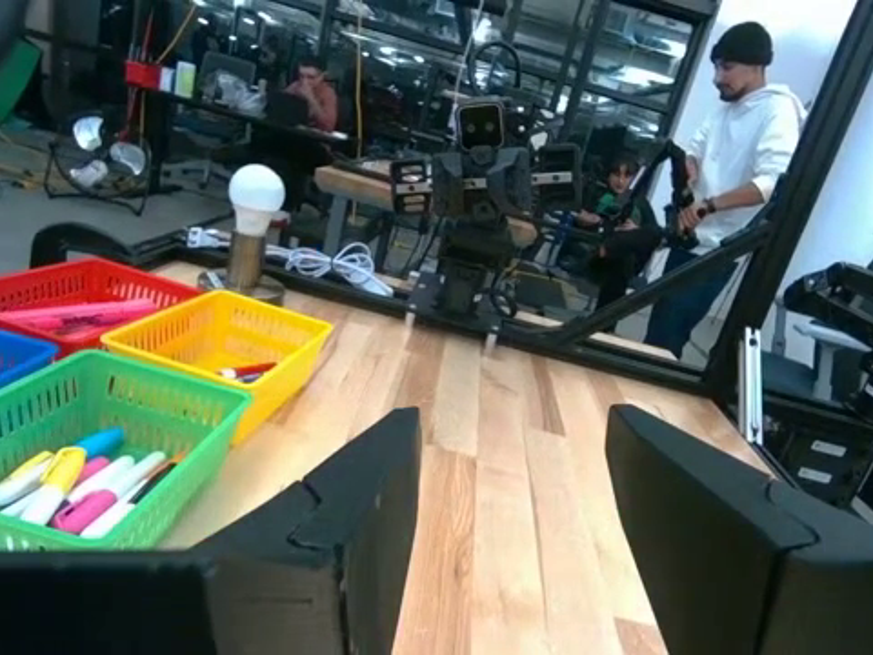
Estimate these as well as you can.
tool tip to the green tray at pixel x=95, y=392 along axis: 23.7 cm
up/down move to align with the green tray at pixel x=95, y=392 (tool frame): Down 10.6 cm
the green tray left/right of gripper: Left
